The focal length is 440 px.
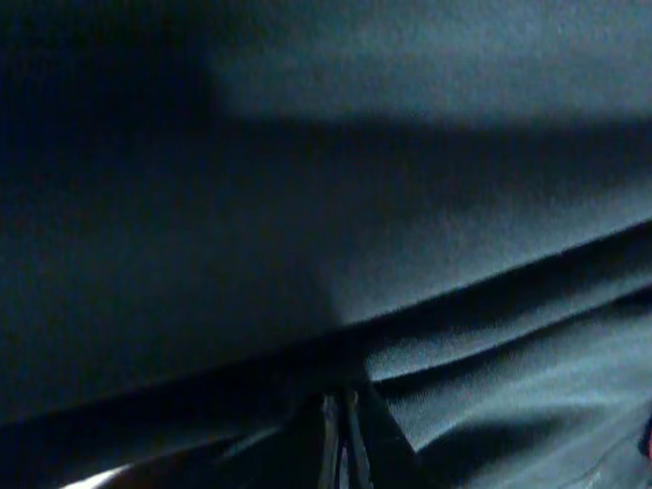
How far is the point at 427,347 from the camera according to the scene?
0.10 m

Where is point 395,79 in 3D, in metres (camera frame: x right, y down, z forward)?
(0.014, -0.033, 0.087)

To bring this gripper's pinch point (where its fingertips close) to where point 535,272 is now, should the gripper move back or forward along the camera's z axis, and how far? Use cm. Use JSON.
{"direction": "forward", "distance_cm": 2.5}

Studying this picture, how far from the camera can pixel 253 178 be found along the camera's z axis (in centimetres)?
8.1

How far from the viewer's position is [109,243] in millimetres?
74

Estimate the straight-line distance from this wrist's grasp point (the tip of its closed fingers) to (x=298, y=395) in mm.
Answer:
9

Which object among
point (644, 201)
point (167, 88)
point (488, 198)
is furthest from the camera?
point (644, 201)

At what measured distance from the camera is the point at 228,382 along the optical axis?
0.09m

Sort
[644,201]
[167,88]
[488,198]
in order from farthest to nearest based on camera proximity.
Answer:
[644,201] > [488,198] > [167,88]

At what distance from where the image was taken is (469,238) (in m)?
0.10

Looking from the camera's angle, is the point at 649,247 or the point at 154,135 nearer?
the point at 154,135

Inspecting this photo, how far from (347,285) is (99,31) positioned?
0.06 metres

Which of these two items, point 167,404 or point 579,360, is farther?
point 579,360

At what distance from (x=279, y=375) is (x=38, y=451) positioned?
0.145ft

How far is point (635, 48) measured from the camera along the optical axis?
109mm

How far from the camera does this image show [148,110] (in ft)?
0.23

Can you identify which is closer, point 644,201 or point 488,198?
point 488,198

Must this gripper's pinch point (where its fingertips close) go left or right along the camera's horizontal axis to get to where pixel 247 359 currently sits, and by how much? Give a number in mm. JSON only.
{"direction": "left", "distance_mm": 19}

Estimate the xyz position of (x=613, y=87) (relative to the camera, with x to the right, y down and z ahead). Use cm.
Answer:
(7.6, -4.1, 11.2)

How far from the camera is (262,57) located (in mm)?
75

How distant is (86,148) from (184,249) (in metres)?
0.02

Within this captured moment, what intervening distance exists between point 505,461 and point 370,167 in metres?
0.11

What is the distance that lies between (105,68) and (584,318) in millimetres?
139

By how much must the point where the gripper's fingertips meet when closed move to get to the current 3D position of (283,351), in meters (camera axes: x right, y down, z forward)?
(-0.012, -0.012, -0.003)

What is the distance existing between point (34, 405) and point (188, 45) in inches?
2.58

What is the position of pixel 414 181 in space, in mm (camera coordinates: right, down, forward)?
(19, -14, 95)

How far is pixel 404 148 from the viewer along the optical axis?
0.09 meters
